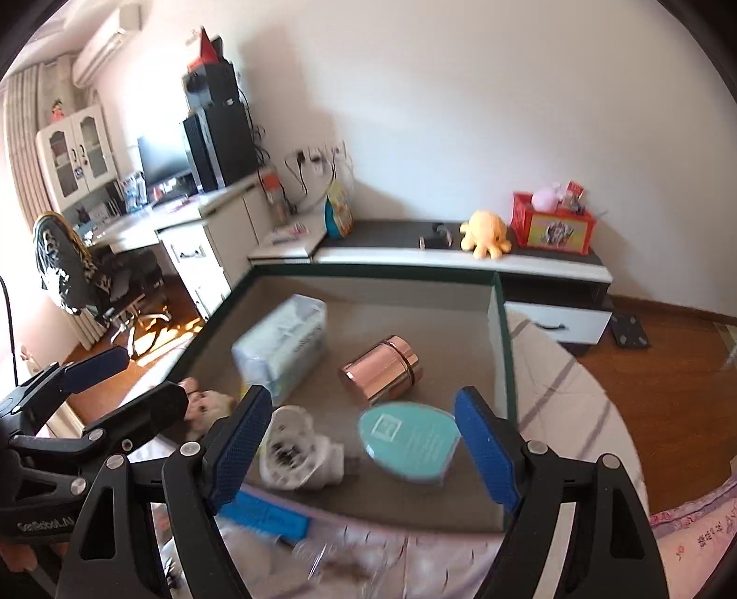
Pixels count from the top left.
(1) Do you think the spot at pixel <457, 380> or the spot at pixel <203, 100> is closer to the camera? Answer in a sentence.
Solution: The spot at pixel <457, 380> is closest.
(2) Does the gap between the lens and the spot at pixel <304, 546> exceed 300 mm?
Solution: No
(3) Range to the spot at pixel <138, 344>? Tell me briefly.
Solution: 1429 mm from the camera.
